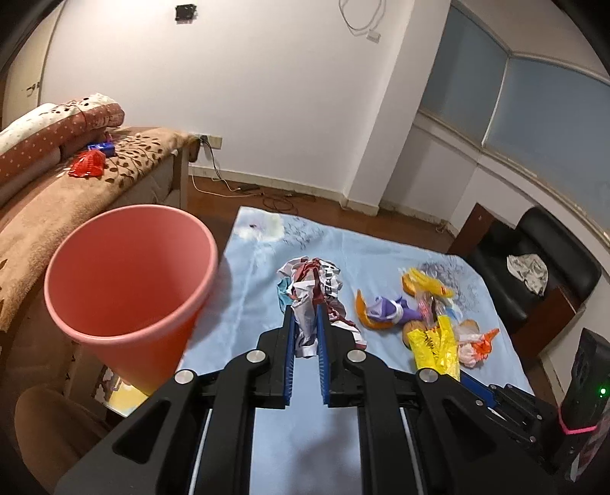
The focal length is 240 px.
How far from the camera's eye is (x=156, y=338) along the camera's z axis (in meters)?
0.16

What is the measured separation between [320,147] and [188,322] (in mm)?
1641

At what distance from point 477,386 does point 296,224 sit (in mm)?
343

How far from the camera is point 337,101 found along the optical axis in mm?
1382

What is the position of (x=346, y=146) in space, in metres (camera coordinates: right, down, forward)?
(0.302, -0.773, 1.603)

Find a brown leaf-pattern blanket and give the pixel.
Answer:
(57, 206)

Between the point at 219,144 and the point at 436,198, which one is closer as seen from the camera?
the point at 219,144

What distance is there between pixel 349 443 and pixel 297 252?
0.26 metres

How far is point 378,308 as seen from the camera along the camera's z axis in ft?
0.79

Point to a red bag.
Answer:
[88,164]

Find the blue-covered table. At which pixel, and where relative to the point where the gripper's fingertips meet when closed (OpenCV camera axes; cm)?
(259, 274), offset (-5.7, -0.5, 15.6)

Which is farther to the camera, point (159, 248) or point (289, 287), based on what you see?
point (159, 248)

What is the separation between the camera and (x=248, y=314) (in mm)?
235

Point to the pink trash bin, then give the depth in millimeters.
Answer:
(126, 274), 291 millimeters

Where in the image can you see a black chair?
(534, 267)

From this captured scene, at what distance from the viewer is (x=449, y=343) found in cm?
17.3

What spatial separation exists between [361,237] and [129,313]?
0.44 meters

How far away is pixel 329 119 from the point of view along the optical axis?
1.47 metres

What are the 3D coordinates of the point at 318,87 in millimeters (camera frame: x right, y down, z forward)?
(85, -1114, 1311)

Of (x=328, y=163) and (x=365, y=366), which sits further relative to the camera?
(x=328, y=163)

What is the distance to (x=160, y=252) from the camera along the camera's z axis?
306mm

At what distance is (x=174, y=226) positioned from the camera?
29.1 centimetres

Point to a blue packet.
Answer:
(101, 147)
